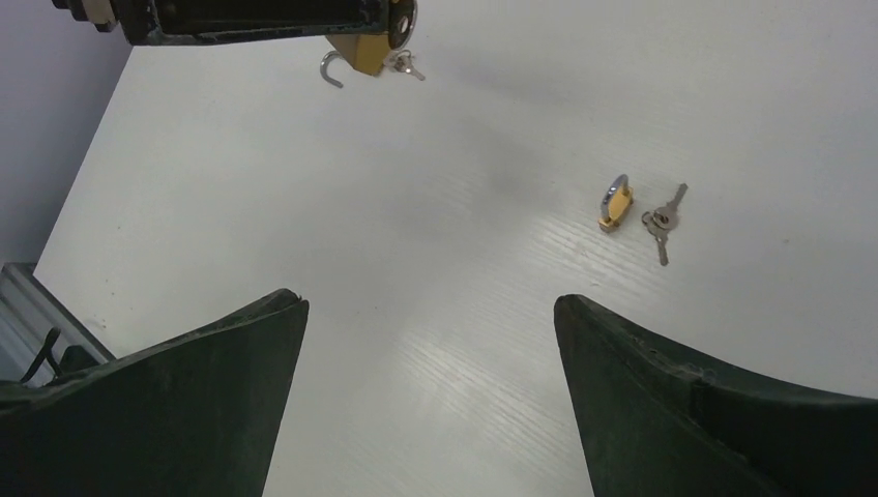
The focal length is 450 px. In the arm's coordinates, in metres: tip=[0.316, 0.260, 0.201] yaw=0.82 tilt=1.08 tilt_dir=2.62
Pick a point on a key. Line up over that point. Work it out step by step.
Key: at (666, 217)
Where the gripper would land: (533, 311)
Offset right in the picture ≈ 0.091 m
Offset up in the picture ≈ 0.063 m
Picture right, in the arm's axes = (cos(yaw), sin(yaw)) = (cos(0.82), sin(0.82)) = (0.682, 0.731)
Picture up, in the arm's axes = (-sin(yaw), cos(yaw)) = (-0.731, 0.682)
Move = offset right * picture right + offset up * picture up = 0.091 * (0.682, 0.731) + 0.063 * (-0.731, 0.682) = (0.016, 0.109) m
Target = tip + move = (0.316, 0.260) + (0.016, 0.109) = (0.332, 0.369) m
Distance to move = sqrt(0.016^2 + 0.109^2) = 0.110 m
Lined up before moving (within 0.02 m)? 0.110 >= 0.02, so no
